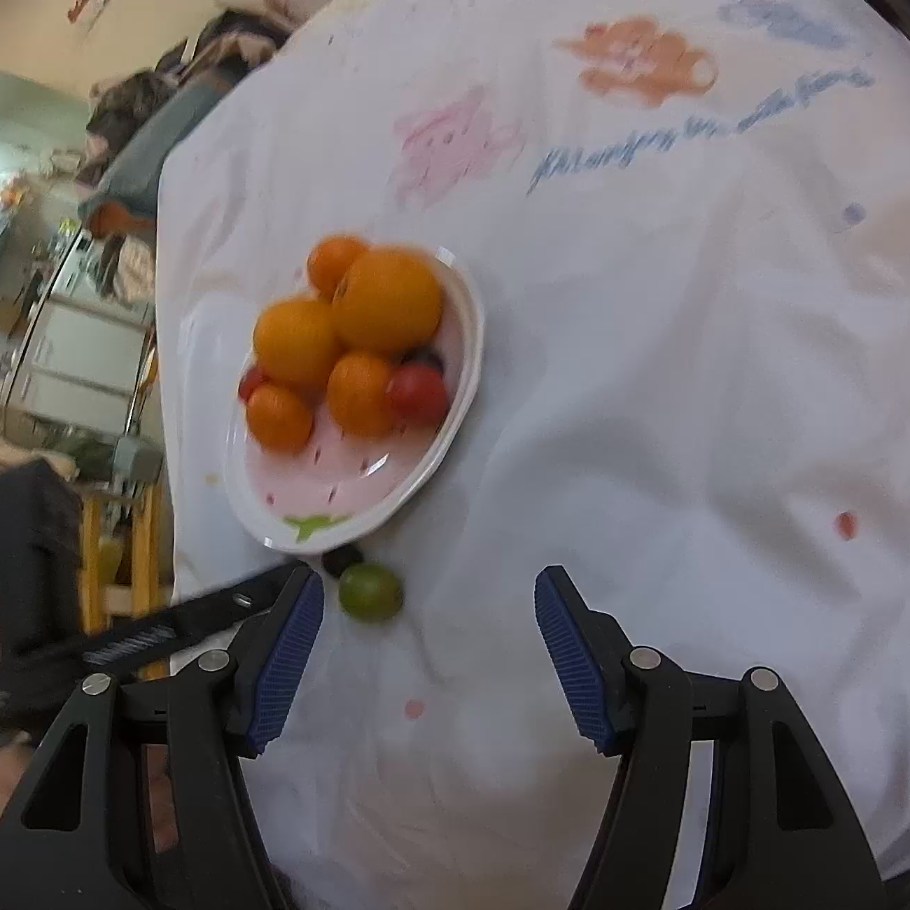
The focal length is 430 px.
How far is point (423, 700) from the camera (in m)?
0.18
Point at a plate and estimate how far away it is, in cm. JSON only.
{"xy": [315, 500], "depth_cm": 24.6}
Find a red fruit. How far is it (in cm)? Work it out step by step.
Pixel: (416, 390)
Edges: (406, 365), (428, 425)
Size in pixels = √((428 - 406)² + (425 - 365)²) = 64 px
Real size ≈ 3.0 cm
Depth = focal length · real size / size in pixels = 430 · 3.0 / 64 = 20.2 cm
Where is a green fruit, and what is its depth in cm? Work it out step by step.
Pixel: (369, 589)
Edges: (371, 563), (371, 621)
Size in pixels = 621 - 563 = 58 px
Real size ≈ 2.8 cm
Depth = focal length · real size / size in pixels = 430 · 2.8 / 58 = 20.8 cm
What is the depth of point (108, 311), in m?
1.97
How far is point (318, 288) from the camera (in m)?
0.24
